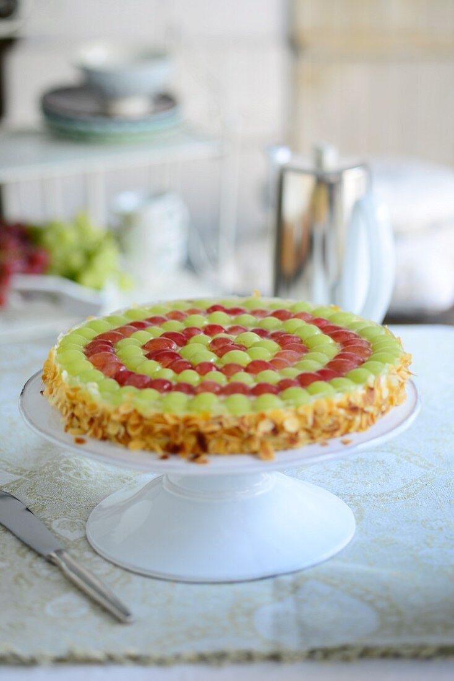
### longest dimension the grape cake seen at [225, 375]
about 0.9 feet

### How long do you think the metal coffee pot is?
about 0.7 feet

### Check whether the width of the metal coffee pot is under 0.71 feet. (Y/N)
Y

### the stacked plate seen at [114, 95] broader than 0.3 feet
(Y/N)
Y

